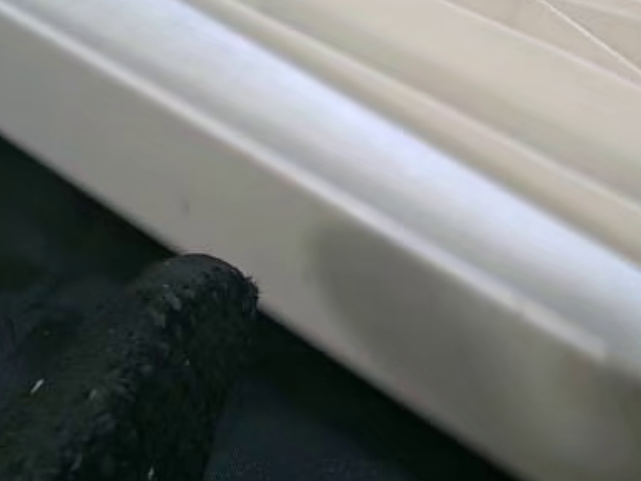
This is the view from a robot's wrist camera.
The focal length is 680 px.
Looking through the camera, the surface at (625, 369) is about 10.5 centimetres away.
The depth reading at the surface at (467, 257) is 11.8 centimetres.
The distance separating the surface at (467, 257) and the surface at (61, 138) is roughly 9.9 centimetres.
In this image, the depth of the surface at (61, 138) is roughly 16.3 centimetres.
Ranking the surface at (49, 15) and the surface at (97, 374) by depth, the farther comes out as the surface at (49, 15).
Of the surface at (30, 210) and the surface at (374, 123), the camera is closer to the surface at (374, 123).
